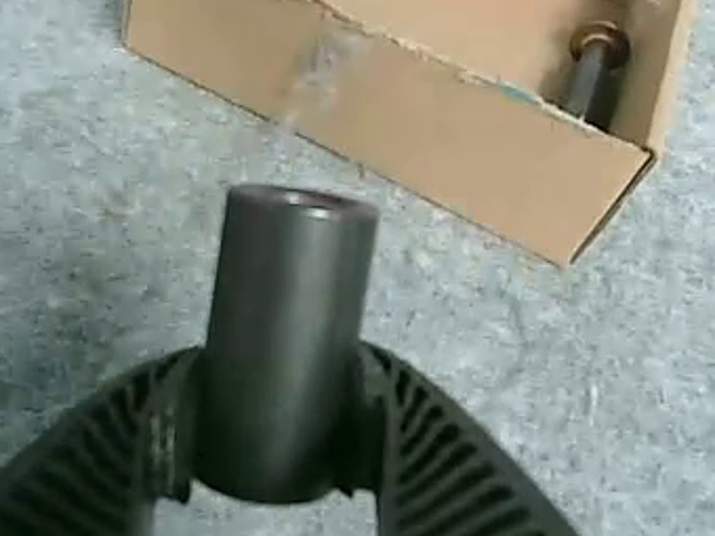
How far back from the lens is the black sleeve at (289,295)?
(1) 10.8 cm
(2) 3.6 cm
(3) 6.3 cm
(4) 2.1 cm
1
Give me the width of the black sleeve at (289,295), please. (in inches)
0.7 in.
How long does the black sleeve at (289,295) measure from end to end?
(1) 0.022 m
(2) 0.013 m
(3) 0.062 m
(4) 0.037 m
4
